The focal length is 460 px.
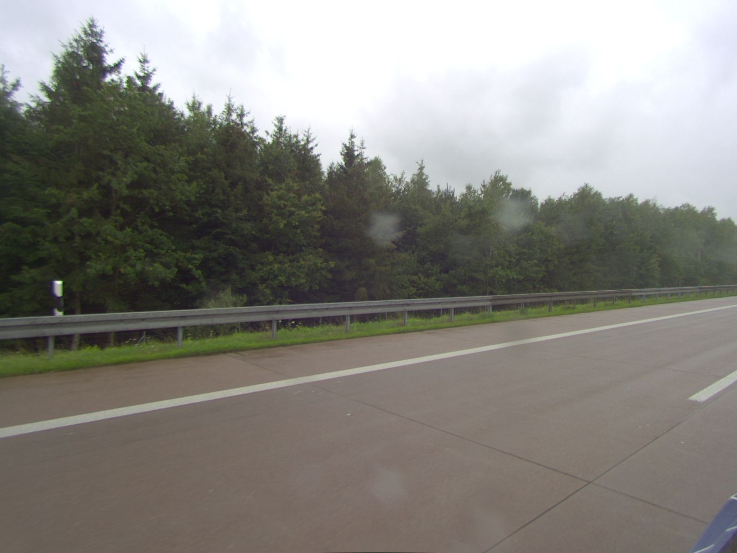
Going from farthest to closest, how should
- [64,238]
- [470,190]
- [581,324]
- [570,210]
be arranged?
[470,190], [570,210], [64,238], [581,324]

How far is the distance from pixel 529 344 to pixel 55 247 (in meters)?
18.5

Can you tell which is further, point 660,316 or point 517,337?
point 660,316

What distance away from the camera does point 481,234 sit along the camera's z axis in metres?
39.8

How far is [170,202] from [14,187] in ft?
20.9

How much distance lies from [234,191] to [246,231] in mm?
2282

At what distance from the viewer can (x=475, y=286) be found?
38568mm

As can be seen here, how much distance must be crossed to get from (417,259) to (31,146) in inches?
1029

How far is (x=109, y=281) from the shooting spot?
21.4 metres

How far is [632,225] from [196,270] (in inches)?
2455

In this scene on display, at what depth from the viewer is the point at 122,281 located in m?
20.5

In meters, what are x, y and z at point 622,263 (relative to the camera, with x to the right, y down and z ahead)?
(31.61, -1.54, 56.28)

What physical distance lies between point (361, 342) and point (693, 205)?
274 ft

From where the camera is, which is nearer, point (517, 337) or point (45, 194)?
point (517, 337)

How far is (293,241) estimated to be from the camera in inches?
1018

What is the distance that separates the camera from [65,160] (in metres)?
22.0

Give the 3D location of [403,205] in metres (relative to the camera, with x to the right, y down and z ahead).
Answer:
(3.21, -6.27, 41.89)

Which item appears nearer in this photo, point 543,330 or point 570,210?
point 543,330

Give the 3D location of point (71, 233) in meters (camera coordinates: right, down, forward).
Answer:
(-12.26, -1.70, 19.15)

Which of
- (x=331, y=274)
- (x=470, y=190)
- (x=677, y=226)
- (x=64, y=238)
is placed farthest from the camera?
(x=677, y=226)

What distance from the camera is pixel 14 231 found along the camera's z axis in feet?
61.6

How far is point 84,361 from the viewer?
7.24 meters

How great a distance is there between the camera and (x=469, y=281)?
125ft
